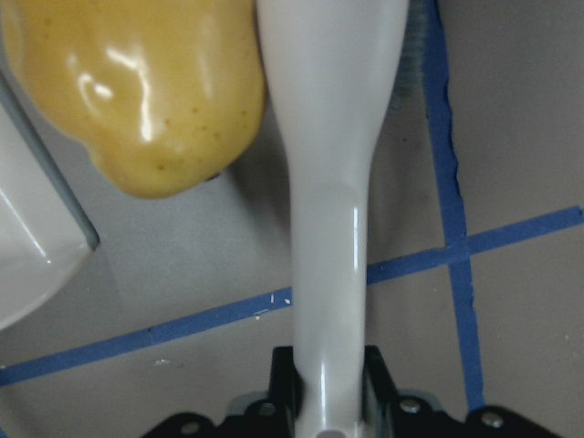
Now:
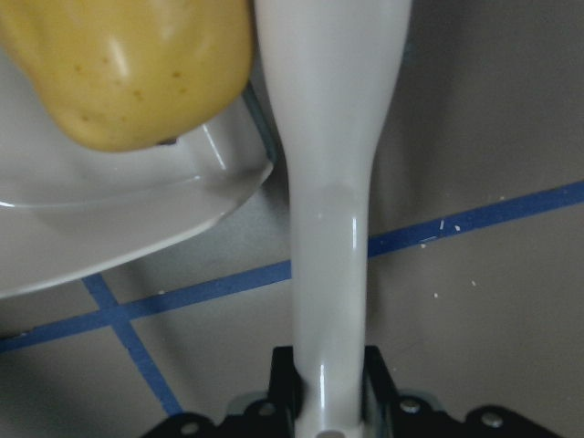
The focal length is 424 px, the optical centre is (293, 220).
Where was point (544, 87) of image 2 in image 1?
hidden
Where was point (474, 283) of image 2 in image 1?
hidden
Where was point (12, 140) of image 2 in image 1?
out of view
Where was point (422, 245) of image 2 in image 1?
[257, 317]
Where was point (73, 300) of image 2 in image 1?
out of view
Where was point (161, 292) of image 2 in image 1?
[3, 366]
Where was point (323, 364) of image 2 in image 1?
moved
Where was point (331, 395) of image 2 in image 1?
moved
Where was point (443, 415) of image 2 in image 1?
on the gripper
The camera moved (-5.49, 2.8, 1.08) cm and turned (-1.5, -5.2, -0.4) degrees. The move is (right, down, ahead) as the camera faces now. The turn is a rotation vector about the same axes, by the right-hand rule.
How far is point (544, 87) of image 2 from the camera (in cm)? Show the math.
Same point in image 1: hidden, so can't triangulate
Estimated depth ≈ 15.3 cm
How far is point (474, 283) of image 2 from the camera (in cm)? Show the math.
Same point in image 1: hidden, so can't triangulate
Estimated depth ≈ 19.1 cm
